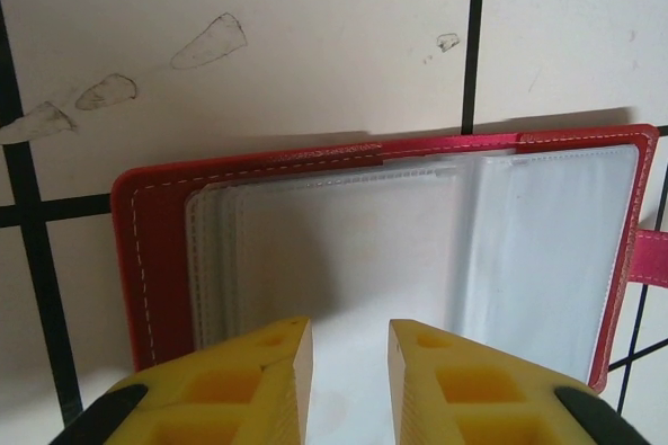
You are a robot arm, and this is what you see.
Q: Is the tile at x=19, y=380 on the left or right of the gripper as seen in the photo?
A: I'd say left.
